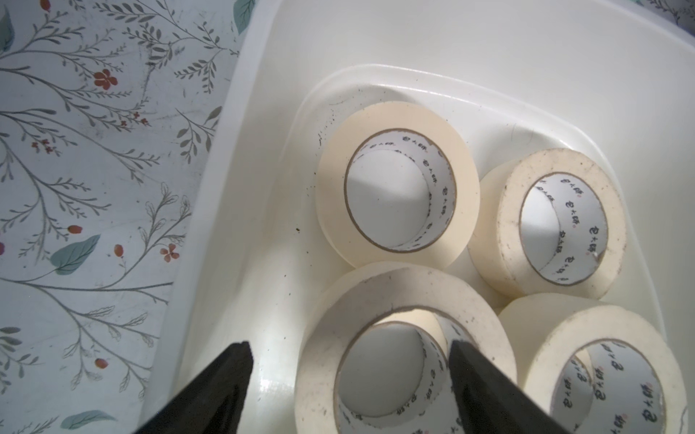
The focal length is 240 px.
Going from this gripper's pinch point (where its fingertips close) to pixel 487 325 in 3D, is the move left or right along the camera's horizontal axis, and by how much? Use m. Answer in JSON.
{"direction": "right", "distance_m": 0.074}

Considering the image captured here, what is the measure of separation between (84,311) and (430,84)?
0.307 meters

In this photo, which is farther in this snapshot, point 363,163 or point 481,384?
point 363,163

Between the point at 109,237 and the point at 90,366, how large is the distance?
0.271 ft

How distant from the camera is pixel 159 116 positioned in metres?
0.183

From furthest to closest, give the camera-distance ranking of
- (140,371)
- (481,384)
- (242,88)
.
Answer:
(140,371) > (242,88) > (481,384)

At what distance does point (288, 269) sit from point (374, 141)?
11.3cm

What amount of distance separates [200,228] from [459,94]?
8.72 inches

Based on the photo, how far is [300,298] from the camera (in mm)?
187

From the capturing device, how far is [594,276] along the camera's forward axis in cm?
18.8

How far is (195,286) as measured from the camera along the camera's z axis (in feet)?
0.317

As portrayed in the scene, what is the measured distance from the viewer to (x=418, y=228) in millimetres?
206

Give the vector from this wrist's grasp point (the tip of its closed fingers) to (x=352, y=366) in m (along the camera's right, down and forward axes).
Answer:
(0.004, 0.058, 0.094)

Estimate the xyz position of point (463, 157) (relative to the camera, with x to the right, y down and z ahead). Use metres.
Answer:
(0.085, -0.040, 0.177)

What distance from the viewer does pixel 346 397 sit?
0.614ft

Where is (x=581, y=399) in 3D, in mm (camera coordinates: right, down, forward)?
(177, 129, 183)

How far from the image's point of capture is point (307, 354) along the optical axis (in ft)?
0.361

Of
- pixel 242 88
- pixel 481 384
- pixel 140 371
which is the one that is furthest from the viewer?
pixel 140 371

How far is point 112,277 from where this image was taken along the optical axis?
0.562 feet

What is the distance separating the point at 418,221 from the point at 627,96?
0.174 m

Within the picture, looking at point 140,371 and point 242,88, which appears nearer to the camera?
point 242,88

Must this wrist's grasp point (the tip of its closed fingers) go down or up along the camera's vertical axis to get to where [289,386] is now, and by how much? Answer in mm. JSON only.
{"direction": "down", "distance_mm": 68}

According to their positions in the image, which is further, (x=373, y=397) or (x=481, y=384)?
(x=373, y=397)

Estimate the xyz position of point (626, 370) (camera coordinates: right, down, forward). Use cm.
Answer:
(18.2, 9.4, 15.8)

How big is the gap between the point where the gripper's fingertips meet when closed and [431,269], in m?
0.059

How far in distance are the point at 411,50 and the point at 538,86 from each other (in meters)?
0.107

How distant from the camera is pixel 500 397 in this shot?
6.6 centimetres
